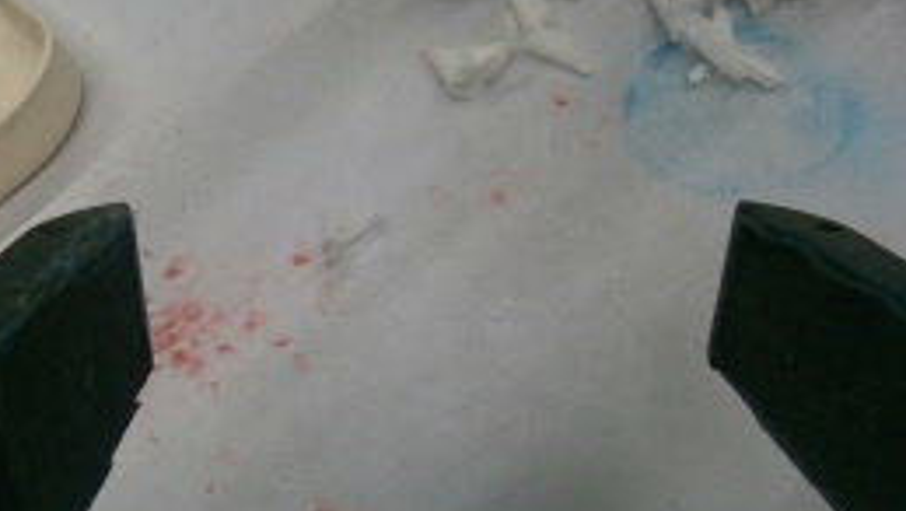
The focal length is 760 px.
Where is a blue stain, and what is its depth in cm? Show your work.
Location: (732, 141)
Opposite edges: (628, 143), (843, 81)
Size in the image = sqrt((843 - 628)**2 + (143 - 81)**2) = 224 px
Actual size ~ 4.5 cm
Depth = focal length * actual size / size in the image = 760 * 4.5 / 224 = 15.3 cm
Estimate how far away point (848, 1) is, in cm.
16.7
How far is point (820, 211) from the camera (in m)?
0.142
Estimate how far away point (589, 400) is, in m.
0.136
